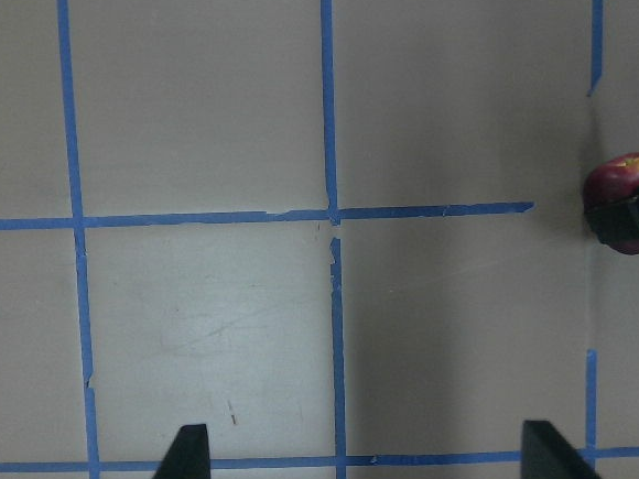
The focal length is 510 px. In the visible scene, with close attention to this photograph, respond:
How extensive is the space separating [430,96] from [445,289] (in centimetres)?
17.8

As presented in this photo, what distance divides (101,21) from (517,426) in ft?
1.772

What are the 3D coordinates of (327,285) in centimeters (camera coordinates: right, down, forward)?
(0.8, 4.4, 48.0)

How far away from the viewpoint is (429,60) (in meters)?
0.465

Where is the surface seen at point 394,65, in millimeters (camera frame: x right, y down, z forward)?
(68, -158, 466)

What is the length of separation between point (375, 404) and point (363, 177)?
0.216 metres

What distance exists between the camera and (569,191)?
18.48 inches

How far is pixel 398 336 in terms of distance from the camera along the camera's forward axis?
481 mm

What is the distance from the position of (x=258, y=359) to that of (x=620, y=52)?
0.436 metres

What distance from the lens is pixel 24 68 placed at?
18.53 inches

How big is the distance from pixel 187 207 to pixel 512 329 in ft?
1.068

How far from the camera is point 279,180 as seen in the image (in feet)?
1.555

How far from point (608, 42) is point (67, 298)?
0.551 m

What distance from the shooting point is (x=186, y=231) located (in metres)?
0.478

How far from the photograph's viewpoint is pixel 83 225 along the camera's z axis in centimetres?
47.9

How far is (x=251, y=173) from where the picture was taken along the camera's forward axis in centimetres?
47.4

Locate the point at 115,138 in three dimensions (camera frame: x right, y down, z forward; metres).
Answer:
(-0.188, -0.093, 0.474)

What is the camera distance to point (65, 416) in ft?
1.610
